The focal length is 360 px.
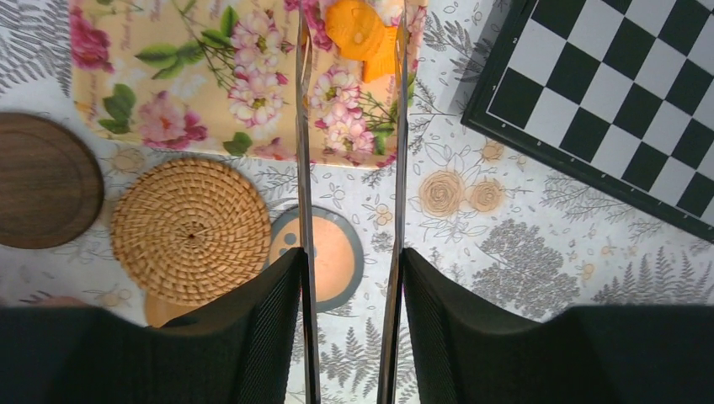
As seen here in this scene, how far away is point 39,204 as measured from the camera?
0.236m

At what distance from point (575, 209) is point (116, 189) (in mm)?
376

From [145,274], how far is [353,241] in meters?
0.152

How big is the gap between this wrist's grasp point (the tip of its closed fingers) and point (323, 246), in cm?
14.2

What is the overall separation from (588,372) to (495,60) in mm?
267

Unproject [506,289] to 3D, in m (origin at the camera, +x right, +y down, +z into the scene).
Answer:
(0.138, 0.078, 0.337)

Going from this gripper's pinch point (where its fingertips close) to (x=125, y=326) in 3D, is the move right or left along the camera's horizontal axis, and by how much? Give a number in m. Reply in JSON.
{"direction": "left", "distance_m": 0.022}

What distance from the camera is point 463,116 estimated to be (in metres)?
0.265

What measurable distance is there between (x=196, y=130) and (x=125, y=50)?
63 mm

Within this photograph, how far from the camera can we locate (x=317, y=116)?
0.261 meters

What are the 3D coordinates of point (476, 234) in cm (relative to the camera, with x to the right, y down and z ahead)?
(10.2, 2.5, 31.5)

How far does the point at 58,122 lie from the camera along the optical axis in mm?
233

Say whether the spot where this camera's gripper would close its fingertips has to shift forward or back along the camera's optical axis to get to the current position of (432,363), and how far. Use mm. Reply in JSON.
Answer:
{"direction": "back", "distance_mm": 66}

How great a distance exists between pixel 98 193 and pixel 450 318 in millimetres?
259

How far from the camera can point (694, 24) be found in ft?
0.930

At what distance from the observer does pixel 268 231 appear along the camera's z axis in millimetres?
268

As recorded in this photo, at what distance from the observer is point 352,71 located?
25.7cm

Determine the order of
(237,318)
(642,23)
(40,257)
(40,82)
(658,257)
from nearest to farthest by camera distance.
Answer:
(237,318) < (40,82) < (40,257) < (642,23) < (658,257)

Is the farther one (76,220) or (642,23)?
(642,23)

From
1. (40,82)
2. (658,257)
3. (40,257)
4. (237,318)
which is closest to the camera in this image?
(237,318)

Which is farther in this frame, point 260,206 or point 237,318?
point 260,206

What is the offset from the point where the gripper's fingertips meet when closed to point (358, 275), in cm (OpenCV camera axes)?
(0.2, 3.9, 15.2)

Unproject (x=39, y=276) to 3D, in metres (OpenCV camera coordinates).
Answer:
(-0.226, 0.050, 0.253)

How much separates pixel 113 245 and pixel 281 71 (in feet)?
0.545

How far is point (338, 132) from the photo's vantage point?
10.50 inches

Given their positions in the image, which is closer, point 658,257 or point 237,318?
point 237,318

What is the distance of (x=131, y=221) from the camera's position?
0.809 ft
